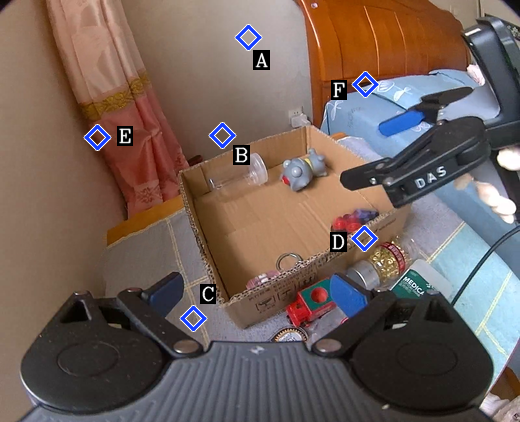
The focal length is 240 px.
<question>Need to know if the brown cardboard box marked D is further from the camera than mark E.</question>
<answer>Nope.</answer>
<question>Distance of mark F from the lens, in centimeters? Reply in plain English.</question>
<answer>The range from the camera to mark F is 93.5 centimeters.</answer>
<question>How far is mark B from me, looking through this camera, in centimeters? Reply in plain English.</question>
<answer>The estimated depth of mark B from the camera is 105.8 centimeters.</answer>
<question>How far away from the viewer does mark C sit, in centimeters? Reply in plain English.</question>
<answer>The z-distance from the camera to mark C is 26.7 centimeters.</answer>
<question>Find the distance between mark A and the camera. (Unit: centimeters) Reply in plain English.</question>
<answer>The distance from the camera to mark A is 80.4 centimeters.</answer>
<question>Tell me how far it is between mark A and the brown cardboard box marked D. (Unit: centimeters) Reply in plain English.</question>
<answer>The Euclidean distance from mark A to the brown cardboard box marked D measures 97.0 centimeters.</answer>
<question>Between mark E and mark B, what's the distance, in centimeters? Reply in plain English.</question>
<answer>Going straight from mark E to mark B covers 60.3 centimeters.</answer>
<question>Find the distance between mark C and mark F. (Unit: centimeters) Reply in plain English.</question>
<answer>Between mark C and mark F, the distance is 116.3 centimeters.</answer>
